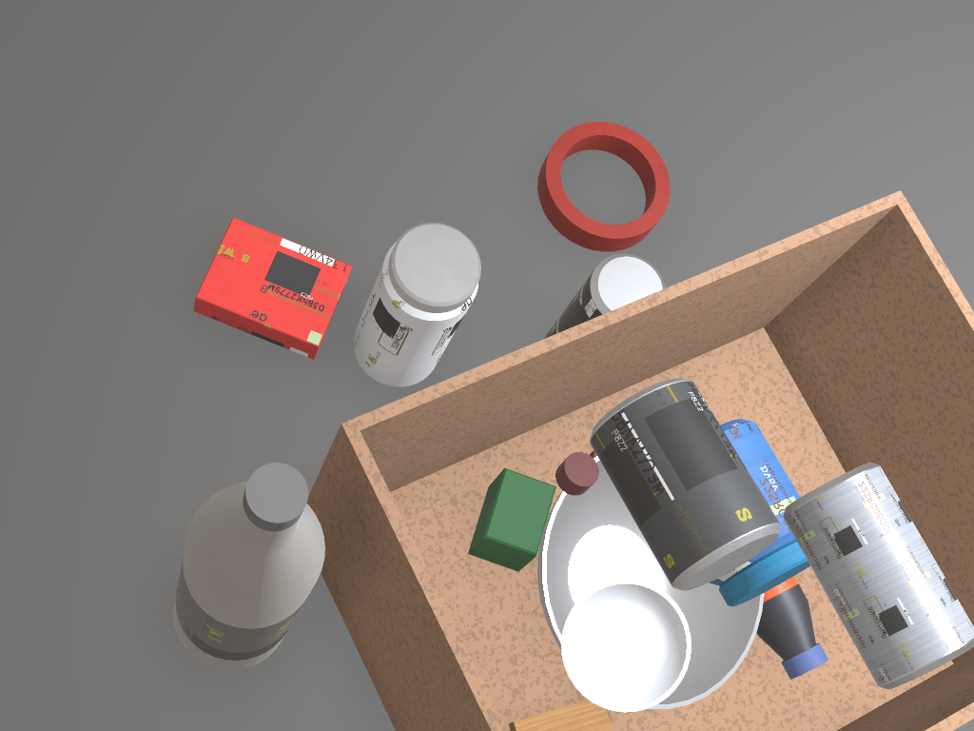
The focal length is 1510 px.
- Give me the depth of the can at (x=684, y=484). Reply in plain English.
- It's 87.7 centimeters away.
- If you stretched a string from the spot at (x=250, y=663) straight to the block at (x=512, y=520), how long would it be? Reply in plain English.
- Straight line: 19.5 centimeters.
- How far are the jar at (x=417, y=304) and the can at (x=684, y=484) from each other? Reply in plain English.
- Close to 20.3 centimeters.
